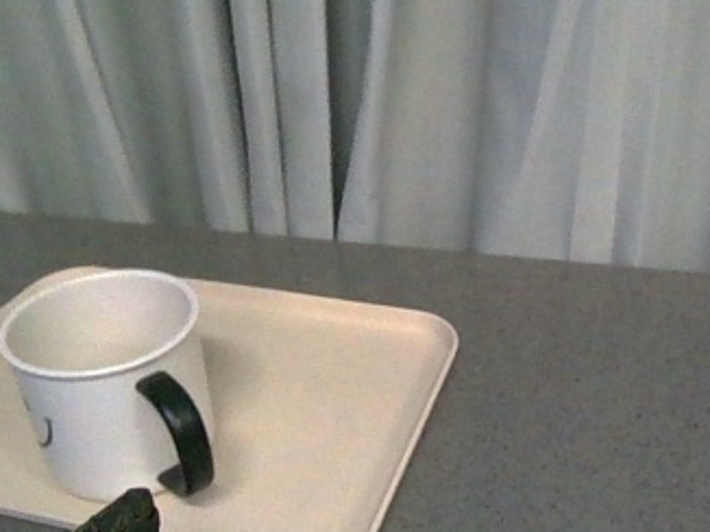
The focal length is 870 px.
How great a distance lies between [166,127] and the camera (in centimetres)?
72.2

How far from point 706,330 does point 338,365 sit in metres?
0.246

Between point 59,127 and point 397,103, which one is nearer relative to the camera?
point 397,103

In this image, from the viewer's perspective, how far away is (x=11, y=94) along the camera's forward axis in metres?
0.754

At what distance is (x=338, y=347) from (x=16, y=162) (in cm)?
38.1

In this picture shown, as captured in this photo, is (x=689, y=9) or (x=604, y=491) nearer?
(x=604, y=491)

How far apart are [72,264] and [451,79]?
32.6 cm

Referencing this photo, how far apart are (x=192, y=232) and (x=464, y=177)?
0.236 metres

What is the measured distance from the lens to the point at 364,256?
2.250ft

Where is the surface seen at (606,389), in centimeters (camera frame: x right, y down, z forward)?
(15.2, 7.4, 50.9)

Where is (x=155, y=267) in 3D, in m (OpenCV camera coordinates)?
(-0.151, 0.002, 0.688)

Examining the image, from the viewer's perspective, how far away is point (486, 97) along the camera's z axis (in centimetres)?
60.6

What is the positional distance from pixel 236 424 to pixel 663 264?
0.349 meters

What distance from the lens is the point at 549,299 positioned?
23.90 inches

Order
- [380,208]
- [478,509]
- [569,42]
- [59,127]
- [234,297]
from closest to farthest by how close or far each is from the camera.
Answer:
[478,509]
[569,42]
[234,297]
[380,208]
[59,127]

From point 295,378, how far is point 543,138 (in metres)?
0.232

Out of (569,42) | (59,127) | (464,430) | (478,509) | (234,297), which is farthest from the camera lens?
(59,127)

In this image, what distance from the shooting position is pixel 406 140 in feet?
2.140

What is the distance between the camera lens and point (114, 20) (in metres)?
0.685

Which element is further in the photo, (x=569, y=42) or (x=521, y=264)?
(x=521, y=264)

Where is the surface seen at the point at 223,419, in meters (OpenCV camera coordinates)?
(-0.075, 0.089, 0.508)

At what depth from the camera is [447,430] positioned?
0.484 metres

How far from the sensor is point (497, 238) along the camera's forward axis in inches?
25.61
